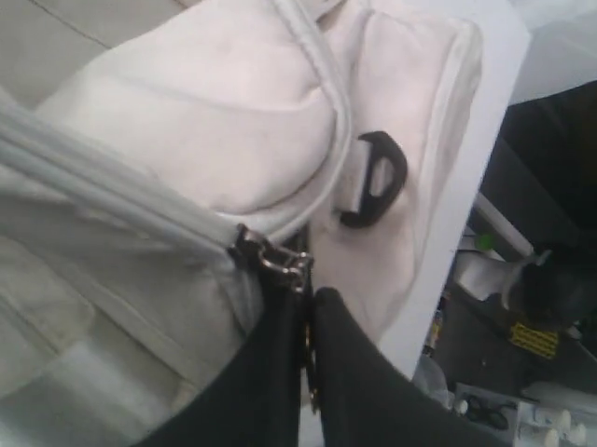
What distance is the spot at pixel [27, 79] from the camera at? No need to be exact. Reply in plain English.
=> The depth of the spot at pixel [27, 79] is 29 centimeters.
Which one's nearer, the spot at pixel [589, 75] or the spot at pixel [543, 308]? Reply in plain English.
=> In the depth comparison of the spot at pixel [589, 75] and the spot at pixel [543, 308], the closer one is the spot at pixel [589, 75].
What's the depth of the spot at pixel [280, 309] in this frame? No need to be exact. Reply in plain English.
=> The spot at pixel [280, 309] is at a depth of 10 centimeters.
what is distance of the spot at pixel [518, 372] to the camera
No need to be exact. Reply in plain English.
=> Relative to the camera, the spot at pixel [518, 372] sits at a depth of 141 centimeters.
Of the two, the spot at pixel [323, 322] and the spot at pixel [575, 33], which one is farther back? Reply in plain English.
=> For the spot at pixel [323, 322] versus the spot at pixel [575, 33], the deeper object is the spot at pixel [575, 33].
